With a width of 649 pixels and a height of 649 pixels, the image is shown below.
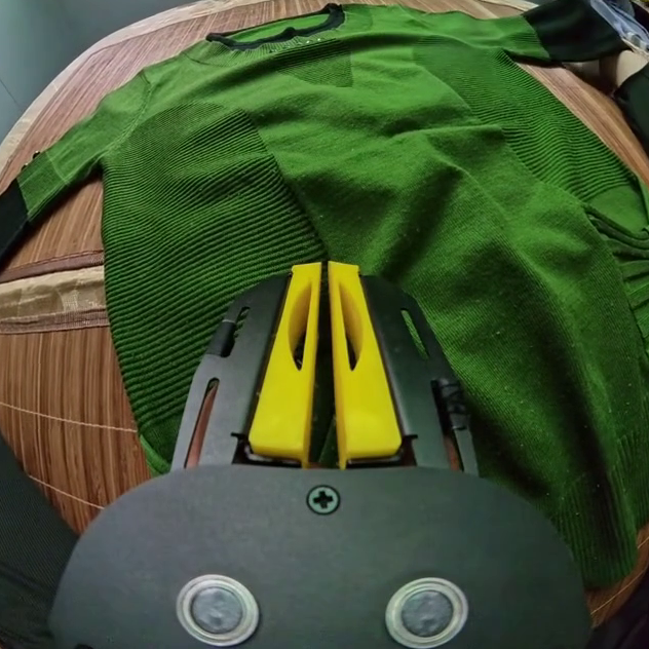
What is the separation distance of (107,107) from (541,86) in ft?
1.942

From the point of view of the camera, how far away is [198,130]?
0.219 metres

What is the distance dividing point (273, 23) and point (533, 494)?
64.4 centimetres

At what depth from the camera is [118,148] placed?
0.226m

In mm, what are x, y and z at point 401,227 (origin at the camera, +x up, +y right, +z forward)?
(59, 48, 168)

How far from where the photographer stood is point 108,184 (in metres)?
0.207

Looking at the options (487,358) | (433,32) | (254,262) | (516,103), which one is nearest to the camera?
(487,358)

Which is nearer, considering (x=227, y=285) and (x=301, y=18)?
(x=227, y=285)

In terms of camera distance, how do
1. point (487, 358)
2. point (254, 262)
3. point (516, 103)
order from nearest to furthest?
point (487, 358), point (254, 262), point (516, 103)

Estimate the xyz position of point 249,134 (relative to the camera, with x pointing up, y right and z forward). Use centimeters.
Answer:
(16.5, -6.8, 21.3)

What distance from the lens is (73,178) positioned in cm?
21.4

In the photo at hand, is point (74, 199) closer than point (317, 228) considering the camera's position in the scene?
No

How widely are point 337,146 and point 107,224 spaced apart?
20.3cm

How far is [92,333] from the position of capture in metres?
0.179

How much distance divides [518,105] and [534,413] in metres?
0.305

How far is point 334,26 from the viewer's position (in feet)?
0.913

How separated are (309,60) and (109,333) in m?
0.355

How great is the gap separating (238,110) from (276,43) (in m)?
0.175

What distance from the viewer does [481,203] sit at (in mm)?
170

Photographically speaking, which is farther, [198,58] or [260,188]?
[198,58]

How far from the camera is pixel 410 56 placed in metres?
0.243

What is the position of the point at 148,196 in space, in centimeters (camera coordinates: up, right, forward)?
(10.3, -15.2, 20.3)

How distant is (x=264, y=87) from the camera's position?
0.237 meters
